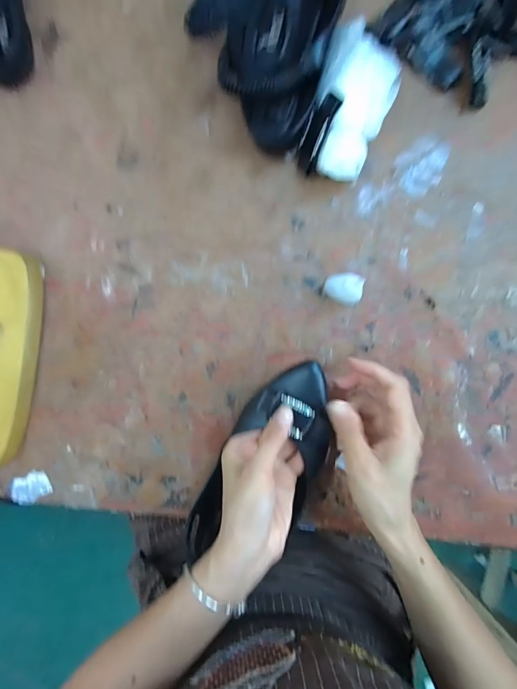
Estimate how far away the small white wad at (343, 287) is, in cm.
34.2
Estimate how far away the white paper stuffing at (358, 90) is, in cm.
32.2
